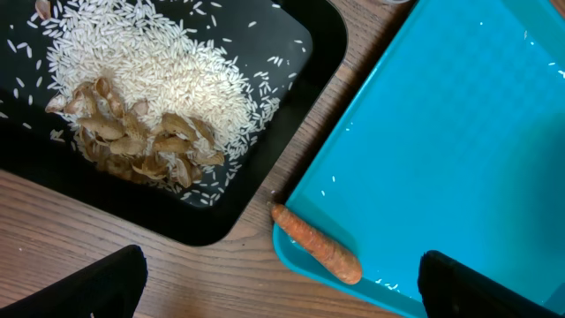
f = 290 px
Would you mind estimating how wide the carrot is (meters)? Tell me briefly. -> 0.018 m wide.
The black tray is how far from the camera (meters)? Tell me briefly. -> The black tray sits about 0.193 m away.
I want to know how far the carrot is from the camera. [meters] Tell me briefly. -> Depth: 0.249 m.
